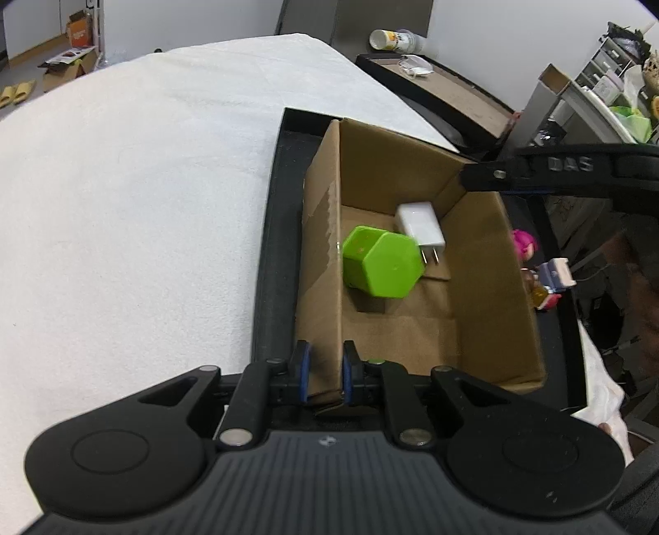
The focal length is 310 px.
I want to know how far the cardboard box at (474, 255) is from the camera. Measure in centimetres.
26.1 centimetres.
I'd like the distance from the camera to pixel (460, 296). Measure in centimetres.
27.3 centimetres.
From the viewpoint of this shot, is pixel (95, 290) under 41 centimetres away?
Yes.
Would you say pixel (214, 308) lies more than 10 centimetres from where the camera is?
Yes.
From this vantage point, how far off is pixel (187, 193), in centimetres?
27.4 centimetres.
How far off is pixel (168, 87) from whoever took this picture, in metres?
0.351 metres.
